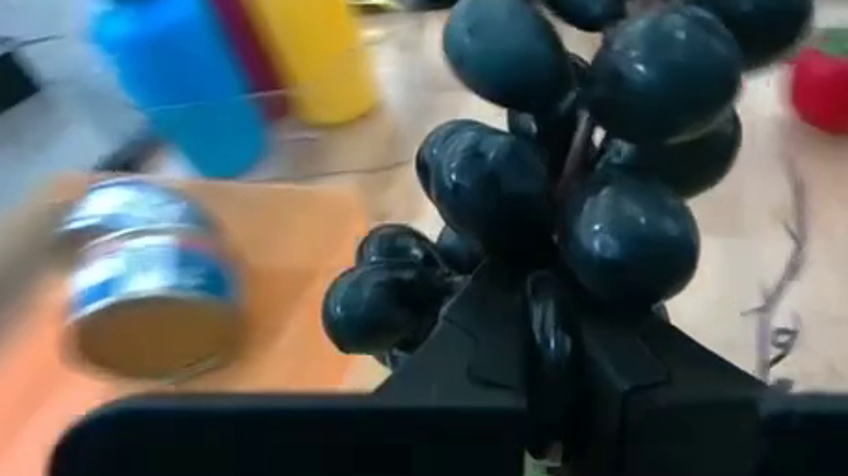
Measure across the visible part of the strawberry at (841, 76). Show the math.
Physical size ~ 6.6 cm
Endpoints: (841, 28), (841, 134)
Size in pixels = 134 - 28 = 106 px
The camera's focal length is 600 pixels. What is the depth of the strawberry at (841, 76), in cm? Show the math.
Distance = focal length * physical size / size in pixels = 600 * 6.6 / 106 = 37.4 cm
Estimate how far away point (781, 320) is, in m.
0.300
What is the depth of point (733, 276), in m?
0.326
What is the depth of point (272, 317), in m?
0.361
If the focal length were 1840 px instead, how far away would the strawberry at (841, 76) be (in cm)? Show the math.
Distance = focal length * physical size / size in pixels = 1840 * 6.6 / 106 = 114.6 cm
